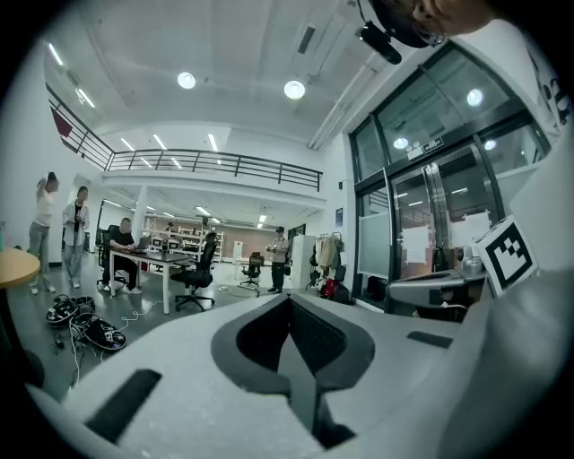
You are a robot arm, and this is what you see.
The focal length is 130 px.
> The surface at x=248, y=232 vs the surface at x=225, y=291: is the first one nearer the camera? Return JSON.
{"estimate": false}
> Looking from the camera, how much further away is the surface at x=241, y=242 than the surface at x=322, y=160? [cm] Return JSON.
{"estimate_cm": 302}
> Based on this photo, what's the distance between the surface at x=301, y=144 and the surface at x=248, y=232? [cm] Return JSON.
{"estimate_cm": 546}
